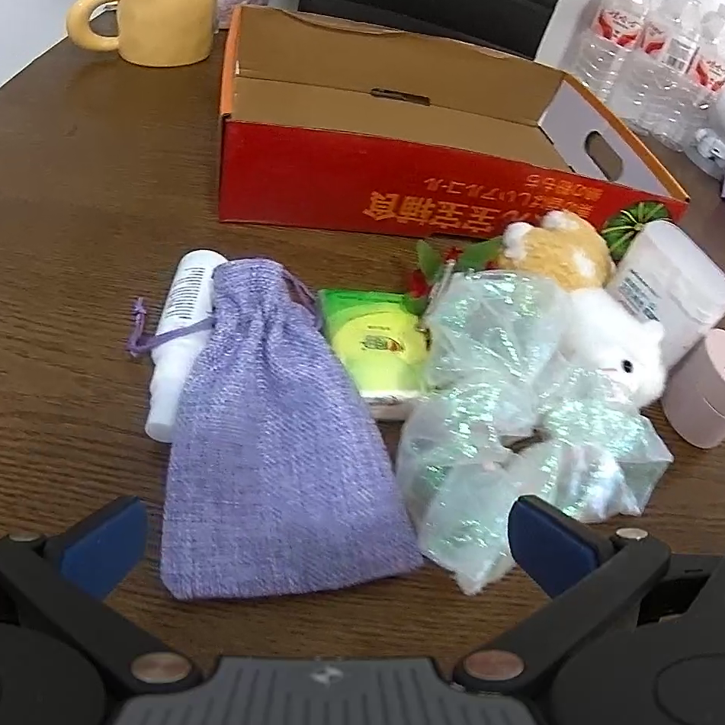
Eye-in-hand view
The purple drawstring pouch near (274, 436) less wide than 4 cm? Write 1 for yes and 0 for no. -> 0
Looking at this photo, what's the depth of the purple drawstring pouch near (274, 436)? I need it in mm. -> Roughly 219 mm
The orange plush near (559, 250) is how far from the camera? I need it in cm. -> Roughly 28.2 cm
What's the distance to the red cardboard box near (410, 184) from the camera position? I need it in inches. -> Roughly 12.5 in
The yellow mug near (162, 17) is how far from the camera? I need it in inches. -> Roughly 16.6 in
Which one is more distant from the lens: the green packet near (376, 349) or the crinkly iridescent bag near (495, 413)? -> The green packet
